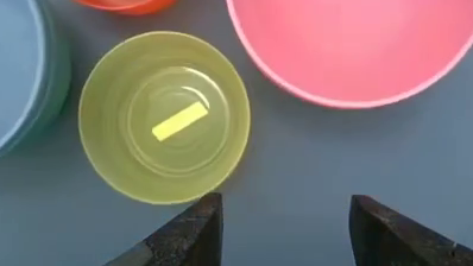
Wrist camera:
Q1. Which is farther out, the lime green bowl at (164, 111) or the pink bowl at (359, 1)?
A1. Given the lime green bowl at (164, 111) and the pink bowl at (359, 1), the farther one from the lens is the lime green bowl.

Q2. What would you say the width of the lime green bowl at (164, 111) is, in cm? A rough figure will do.
A2. The estimated width of the lime green bowl at (164, 111) is 12 cm.

Q3. Estimate how far the lime green bowl at (164, 111) lies from the pink bowl at (359, 1) in the physical scene. [cm] A rough figure will do.
A3. The distance from the pink bowl at (359, 1) to the lime green bowl at (164, 111) is 16 cm.

